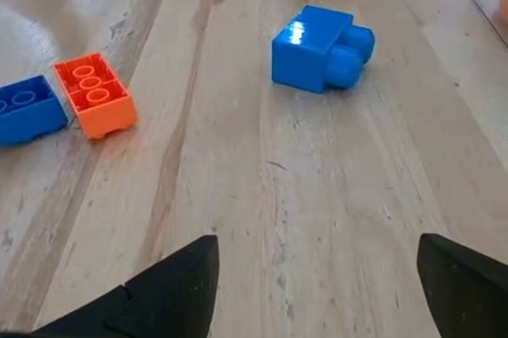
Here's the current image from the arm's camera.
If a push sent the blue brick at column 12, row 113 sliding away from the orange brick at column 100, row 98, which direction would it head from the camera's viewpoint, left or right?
left
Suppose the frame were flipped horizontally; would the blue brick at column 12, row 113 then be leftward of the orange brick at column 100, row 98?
no
